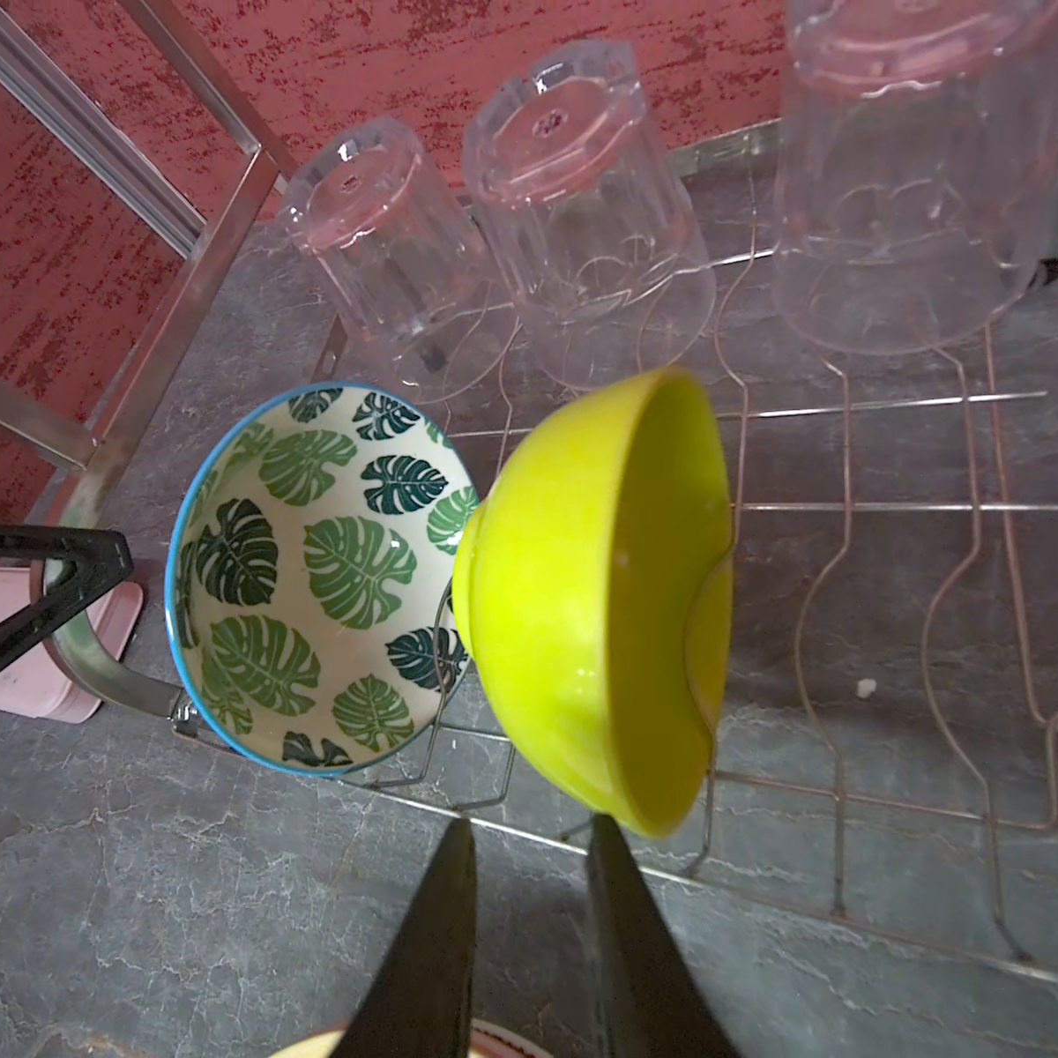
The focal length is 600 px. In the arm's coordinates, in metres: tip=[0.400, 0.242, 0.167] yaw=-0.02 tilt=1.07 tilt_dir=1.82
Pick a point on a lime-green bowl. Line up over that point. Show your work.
Lime-green bowl: at (593, 563)
Going straight down, the gripper lands at: (703, 876)
Error right in the picture: about 0.015 m, after correcting for the viewing angle (in raw pixels, the point is left of the landing spot)
Error up in the picture: about 0.045 m
Picture right, in the arm's axes = (cos(yaw), sin(yaw)) = (cos(-0.02), sin(-0.02)) = (1.000, -0.020)
Picture up, in the arm's axes = (-sin(yaw), cos(yaw)) = (0.020, 1.000)
Move = error right * picture right + error up * picture up = 0.015 * (1.000, -0.020) + 0.045 * (0.020, 1.000) = (0.016, 0.045) m
New position = tip + move = (0.400, 0.242) + (0.016, 0.045) = (0.416, 0.287) m
Length of the move = sqrt(0.016^2 + 0.045^2) = 0.048 m
Lined up already (within 0.02 m)? 0.048 >= 0.02, so no
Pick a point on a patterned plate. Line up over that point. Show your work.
Patterned plate: at (329, 501)
Going straight down, the gripper lands at: (703, 876)
Error right in the picture: about -0.099 m
Error up in the picture: about 0.113 m
Picture right, in the arm's axes = (cos(yaw), sin(yaw)) = (cos(-0.02), sin(-0.02)) = (1.000, -0.020)
Picture up, in the arm's axes = (-sin(yaw), cos(yaw)) = (0.020, 1.000)
Move = error right * picture right + error up * picture up = -0.099 * (1.000, -0.020) + 0.113 * (0.020, 1.000) = (-0.097, 0.115) m
New position = tip + move = (0.400, 0.242) + (-0.097, 0.115) = (0.303, 0.357) m
Length of the move = sqrt((-0.097)^2 + 0.115^2) = 0.150 m
Lined up already (within 0.02 m)? 0.150 >= 0.02, so no
